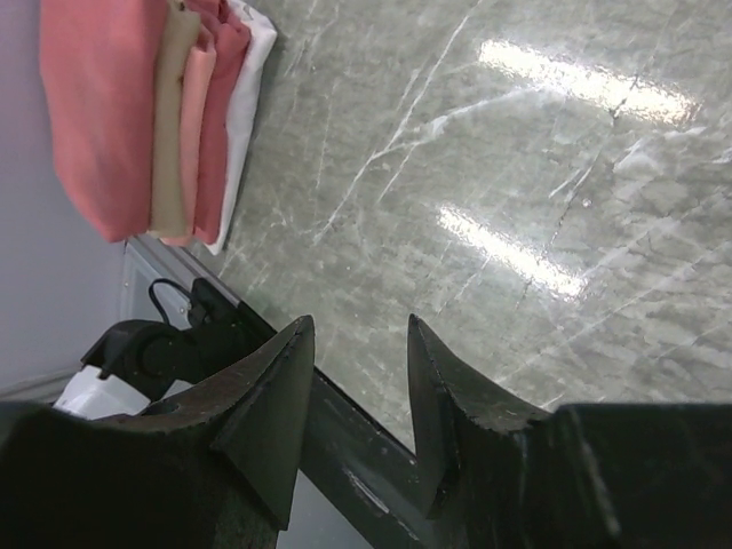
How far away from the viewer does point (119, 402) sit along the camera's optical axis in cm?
40.2

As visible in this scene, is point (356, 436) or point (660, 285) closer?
point (660, 285)

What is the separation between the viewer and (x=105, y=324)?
73.2 centimetres

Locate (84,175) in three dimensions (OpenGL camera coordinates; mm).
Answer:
(-286, 95, -437)

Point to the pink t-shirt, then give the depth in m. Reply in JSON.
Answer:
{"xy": [197, 114], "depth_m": 0.412}

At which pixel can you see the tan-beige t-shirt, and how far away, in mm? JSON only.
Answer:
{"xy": [172, 126], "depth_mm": 411}

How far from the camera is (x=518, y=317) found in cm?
31.8

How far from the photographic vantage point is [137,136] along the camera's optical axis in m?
0.40

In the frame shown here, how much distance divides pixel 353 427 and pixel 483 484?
0.40 m

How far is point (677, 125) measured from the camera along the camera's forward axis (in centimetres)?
24.5

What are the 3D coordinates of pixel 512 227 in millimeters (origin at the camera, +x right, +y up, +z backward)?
(96, 31, -312)

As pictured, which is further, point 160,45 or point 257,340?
point 257,340

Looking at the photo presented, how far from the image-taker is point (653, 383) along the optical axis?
0.27 m

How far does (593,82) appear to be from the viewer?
0.878 feet

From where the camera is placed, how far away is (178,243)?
1.645 feet

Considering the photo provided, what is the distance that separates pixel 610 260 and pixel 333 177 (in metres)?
0.24

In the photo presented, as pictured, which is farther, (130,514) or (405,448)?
(405,448)

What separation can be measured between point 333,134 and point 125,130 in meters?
0.18

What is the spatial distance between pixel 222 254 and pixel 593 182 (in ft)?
1.35
